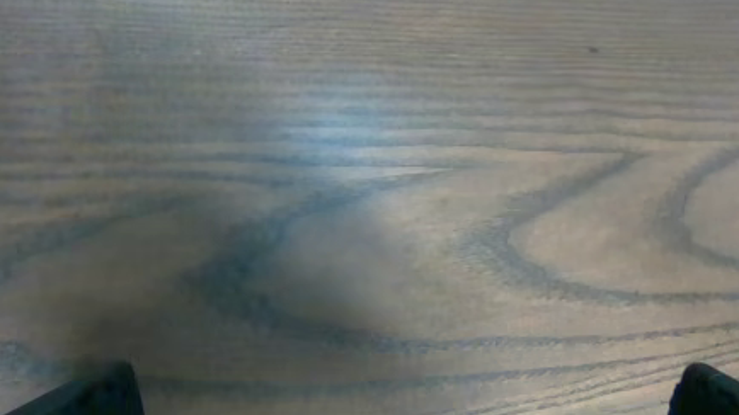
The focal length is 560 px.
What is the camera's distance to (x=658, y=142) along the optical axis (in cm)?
27.8

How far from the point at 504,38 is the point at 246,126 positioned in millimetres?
141

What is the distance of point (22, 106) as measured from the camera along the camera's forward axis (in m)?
0.21

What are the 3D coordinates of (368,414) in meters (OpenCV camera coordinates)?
(0.000, 0.073, 0.196)

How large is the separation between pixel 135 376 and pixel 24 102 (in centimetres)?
10.9

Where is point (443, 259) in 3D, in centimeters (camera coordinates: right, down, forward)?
(3.1, 2.1, 22.5)

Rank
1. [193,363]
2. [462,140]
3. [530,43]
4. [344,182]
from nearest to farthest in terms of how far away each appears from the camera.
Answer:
[193,363] < [344,182] < [462,140] < [530,43]

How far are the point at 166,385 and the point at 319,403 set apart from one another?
2.00 inches

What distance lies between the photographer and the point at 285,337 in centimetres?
20.0

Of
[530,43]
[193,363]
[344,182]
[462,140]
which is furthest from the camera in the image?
[530,43]

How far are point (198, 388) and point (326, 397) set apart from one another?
0.140ft

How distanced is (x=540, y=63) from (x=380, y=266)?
142 mm

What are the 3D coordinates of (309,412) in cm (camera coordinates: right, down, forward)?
(-2.0, 7.0, 19.2)

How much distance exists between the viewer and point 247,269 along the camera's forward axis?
206 mm

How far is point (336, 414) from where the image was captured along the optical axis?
194mm

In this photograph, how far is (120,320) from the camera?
0.19 meters

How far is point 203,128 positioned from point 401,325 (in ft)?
0.36

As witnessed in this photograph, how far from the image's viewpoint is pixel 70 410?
84 mm

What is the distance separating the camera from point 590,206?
0.25 m

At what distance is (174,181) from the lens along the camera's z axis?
21.1 centimetres

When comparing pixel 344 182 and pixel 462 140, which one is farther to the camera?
pixel 462 140

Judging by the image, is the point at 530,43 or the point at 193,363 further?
the point at 530,43
